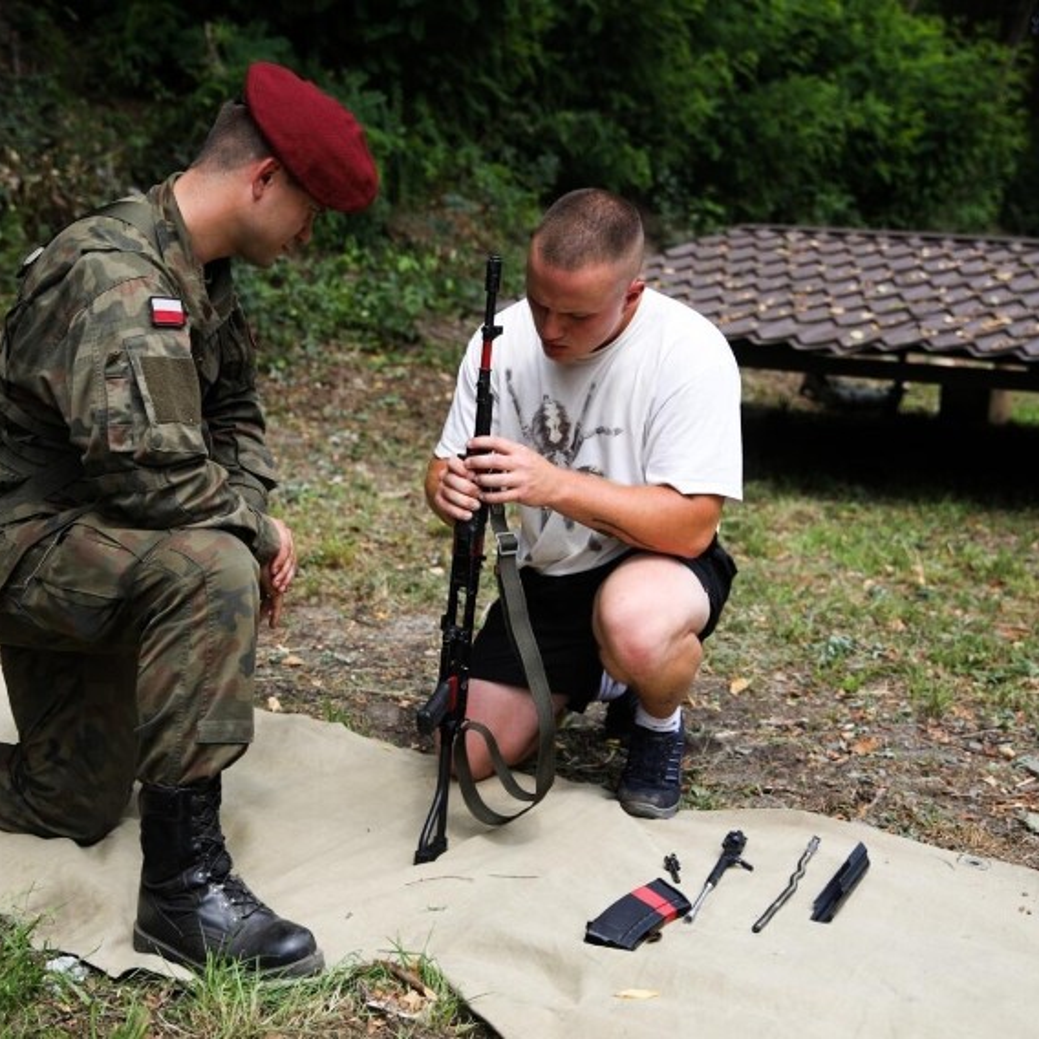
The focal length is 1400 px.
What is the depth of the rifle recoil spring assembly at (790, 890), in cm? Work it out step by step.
Edges: (820, 837), (756, 934)
Physical size ≈ 25.5 cm
Size in the image = √((820 - 756)² + (934 - 837)²) = 116 px
Distance = focal length × physical size / size in the image = 1400 × 25.5 / 116 = 307.8 cm
